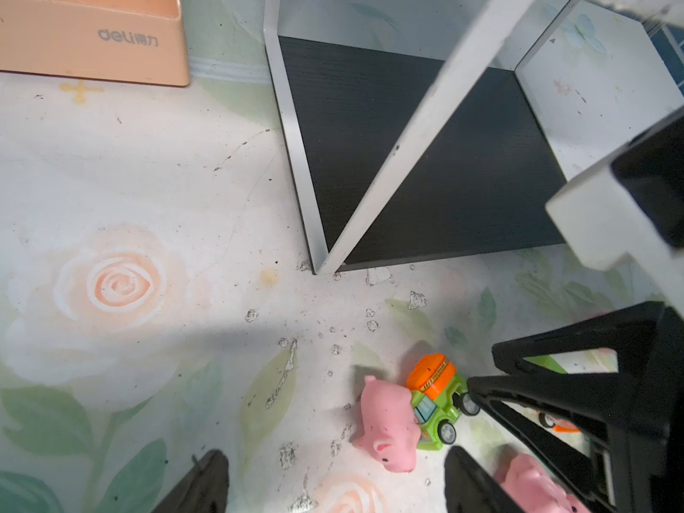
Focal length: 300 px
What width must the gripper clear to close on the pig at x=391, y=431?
3.1 centimeters
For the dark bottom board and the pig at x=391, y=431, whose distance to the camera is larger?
the dark bottom board
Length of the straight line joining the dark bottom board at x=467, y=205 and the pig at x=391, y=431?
18.1 centimeters
